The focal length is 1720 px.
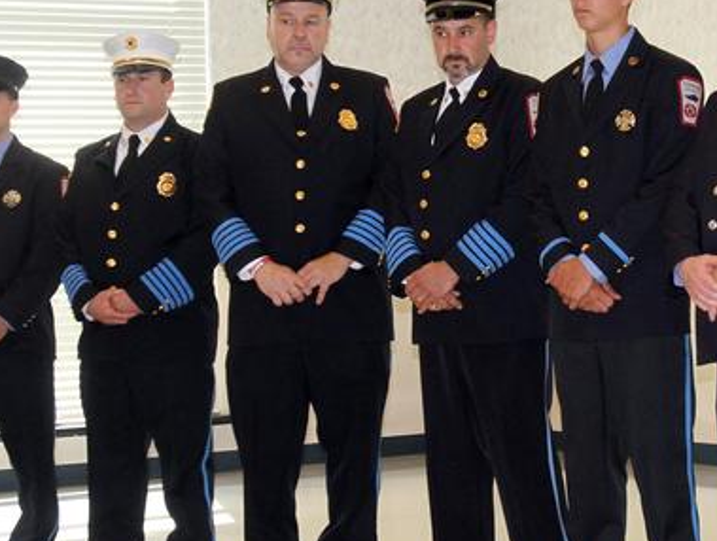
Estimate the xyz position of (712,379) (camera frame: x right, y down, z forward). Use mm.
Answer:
(1786, 550, 8609)

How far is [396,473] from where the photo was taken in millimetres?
8919

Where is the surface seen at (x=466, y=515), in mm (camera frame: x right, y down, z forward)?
(304, 692, 4848)

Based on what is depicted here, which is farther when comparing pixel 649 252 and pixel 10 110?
pixel 10 110

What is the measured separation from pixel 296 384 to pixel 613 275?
46.2 inches

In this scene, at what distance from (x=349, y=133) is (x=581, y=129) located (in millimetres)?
873

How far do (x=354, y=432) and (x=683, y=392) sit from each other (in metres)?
1.12

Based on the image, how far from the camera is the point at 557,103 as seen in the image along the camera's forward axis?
4568 mm

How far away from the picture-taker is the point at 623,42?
447cm

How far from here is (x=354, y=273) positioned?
5.06 metres

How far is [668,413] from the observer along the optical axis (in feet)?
14.1

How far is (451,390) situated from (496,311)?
288 mm

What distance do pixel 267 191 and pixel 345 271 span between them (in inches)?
13.4

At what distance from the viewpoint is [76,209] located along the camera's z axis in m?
5.56

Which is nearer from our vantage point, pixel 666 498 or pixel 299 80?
pixel 666 498

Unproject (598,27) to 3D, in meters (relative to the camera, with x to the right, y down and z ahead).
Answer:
(0.63, -0.63, 4.46)

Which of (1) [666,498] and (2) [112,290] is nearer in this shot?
(1) [666,498]

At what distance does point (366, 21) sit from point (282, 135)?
15.1ft

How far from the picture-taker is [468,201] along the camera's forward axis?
474 centimetres

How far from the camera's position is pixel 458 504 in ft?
15.9

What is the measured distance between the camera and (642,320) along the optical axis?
4.33 metres
